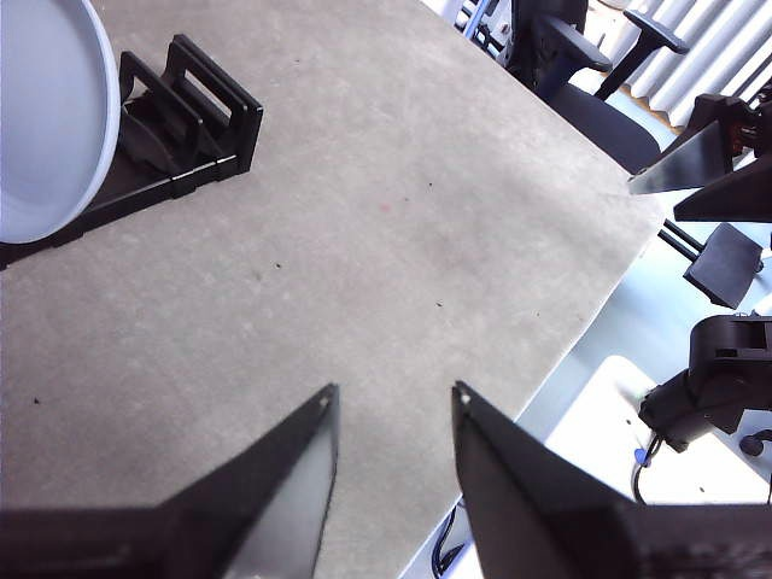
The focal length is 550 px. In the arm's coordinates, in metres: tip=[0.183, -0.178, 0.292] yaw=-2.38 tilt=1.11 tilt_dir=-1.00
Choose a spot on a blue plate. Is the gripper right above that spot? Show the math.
Blue plate: at (42, 115)
Spot straight below the gripper: below the picture
Gap right in the picture: about -0.202 m
Gap up in the picture: about 0.291 m
Picture right, in the arm's axes = (cos(yaw), sin(yaw)) = (cos(-2.38), sin(-2.38)) = (-0.724, -0.690)
Picture up, in the arm's axes = (-sin(yaw), cos(yaw)) = (0.690, -0.724)
Move = gap right * picture right + gap up * picture up = -0.202 * (-0.724, -0.690) + 0.291 * (0.690, -0.724) = (0.347, -0.071) m
Target = tip + move = (0.183, -0.178) + (0.347, -0.071) = (0.530, -0.249) m
Length of the move = sqrt(0.347^2 + (-0.071)^2) = 0.354 m
Lined up (within 0.02 m)? 0.354 >= 0.02, so no
